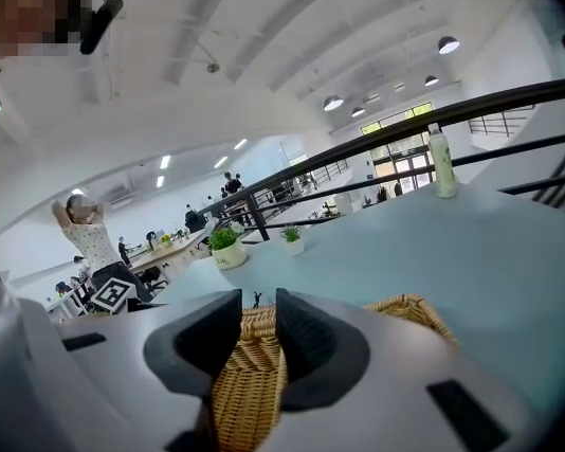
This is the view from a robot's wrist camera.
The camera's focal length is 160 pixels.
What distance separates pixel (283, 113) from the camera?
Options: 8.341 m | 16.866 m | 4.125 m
4.125 m
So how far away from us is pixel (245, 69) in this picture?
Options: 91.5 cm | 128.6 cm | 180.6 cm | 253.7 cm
253.7 cm
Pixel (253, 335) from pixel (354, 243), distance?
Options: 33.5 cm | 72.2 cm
33.5 cm
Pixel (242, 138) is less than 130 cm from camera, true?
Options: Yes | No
No
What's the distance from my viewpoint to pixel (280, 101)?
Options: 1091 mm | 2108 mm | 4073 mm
4073 mm
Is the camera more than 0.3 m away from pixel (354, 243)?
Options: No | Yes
Yes
